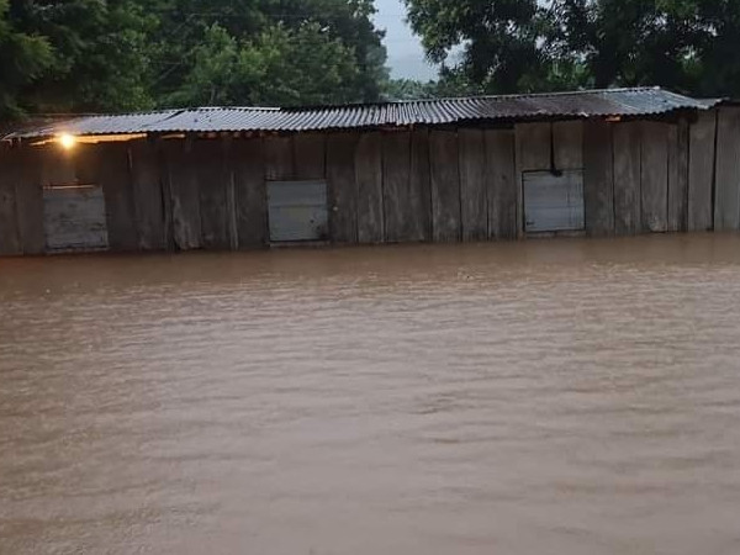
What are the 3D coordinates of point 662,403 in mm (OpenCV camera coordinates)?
(1693, 731, 5005)

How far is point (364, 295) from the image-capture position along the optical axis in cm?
926

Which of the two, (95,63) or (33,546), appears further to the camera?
(95,63)

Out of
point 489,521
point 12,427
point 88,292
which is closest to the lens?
point 489,521

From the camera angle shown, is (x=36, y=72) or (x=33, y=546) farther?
(x=36, y=72)

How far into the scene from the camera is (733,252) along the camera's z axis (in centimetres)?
1137

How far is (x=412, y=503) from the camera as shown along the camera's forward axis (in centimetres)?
384

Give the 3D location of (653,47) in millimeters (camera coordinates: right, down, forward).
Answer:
(6701, -5449, 20507)

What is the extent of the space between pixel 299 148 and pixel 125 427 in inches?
373

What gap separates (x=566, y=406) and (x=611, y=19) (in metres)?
17.4

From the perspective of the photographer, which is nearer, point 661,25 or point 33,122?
point 33,122

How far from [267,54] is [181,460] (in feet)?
74.3

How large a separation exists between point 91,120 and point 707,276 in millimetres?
10542

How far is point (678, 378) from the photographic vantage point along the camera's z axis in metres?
5.51

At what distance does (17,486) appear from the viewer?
4319mm

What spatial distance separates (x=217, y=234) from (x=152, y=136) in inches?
74.2

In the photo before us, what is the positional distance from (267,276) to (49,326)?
3.28 meters

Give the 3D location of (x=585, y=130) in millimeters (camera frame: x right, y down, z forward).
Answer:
(3407, -2334, 13763)

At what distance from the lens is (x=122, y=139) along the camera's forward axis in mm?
14084

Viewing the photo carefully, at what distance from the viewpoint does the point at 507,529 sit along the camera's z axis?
11.6 ft

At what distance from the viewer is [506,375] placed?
18.9 ft

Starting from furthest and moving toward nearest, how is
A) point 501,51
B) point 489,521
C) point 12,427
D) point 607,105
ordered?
point 501,51 > point 607,105 > point 12,427 > point 489,521

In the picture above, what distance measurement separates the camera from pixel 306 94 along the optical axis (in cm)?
2773
